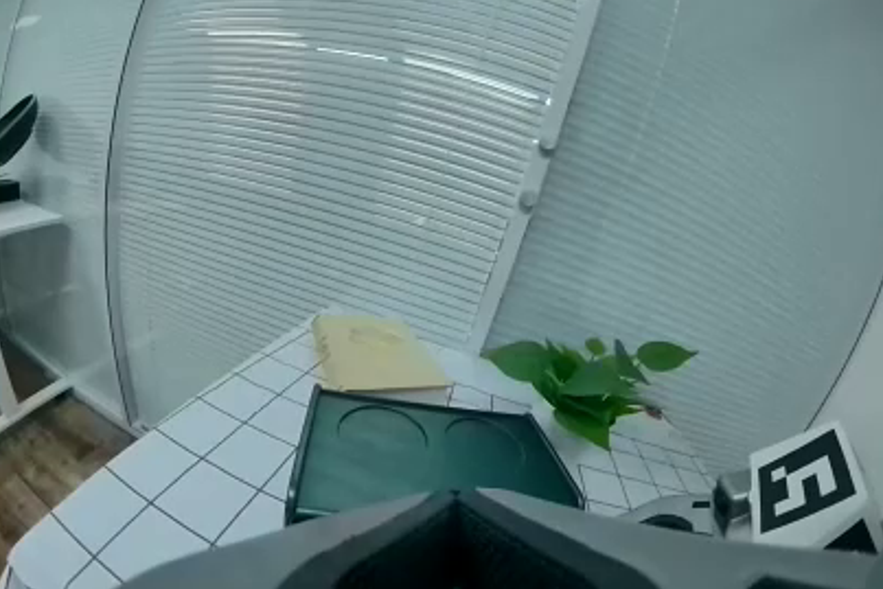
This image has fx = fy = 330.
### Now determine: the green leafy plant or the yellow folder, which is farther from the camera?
The yellow folder

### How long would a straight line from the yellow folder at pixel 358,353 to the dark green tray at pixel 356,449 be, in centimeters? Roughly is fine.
21 cm

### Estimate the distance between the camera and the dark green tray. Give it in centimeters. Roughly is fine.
27 cm

